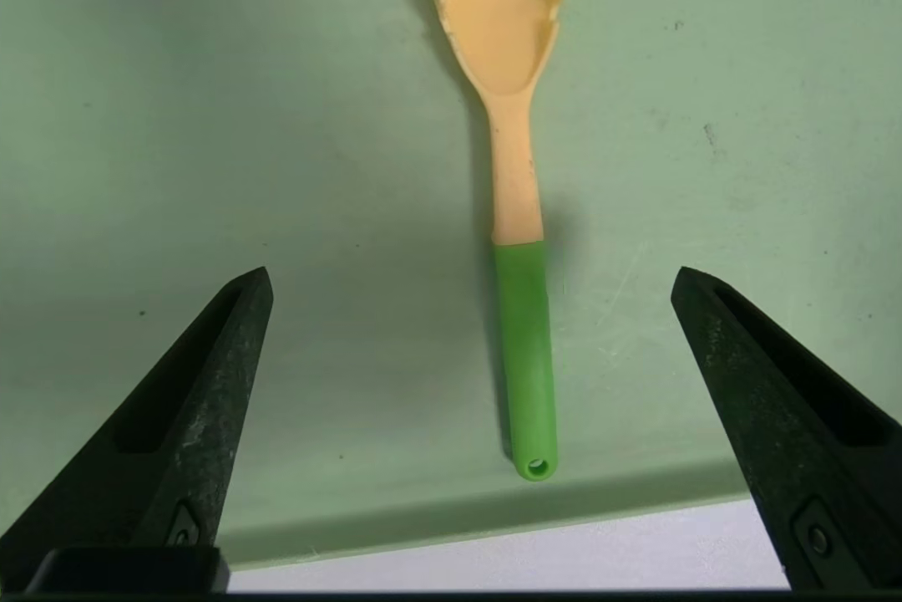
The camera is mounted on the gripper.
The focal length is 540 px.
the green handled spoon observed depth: 14.9 centimetres
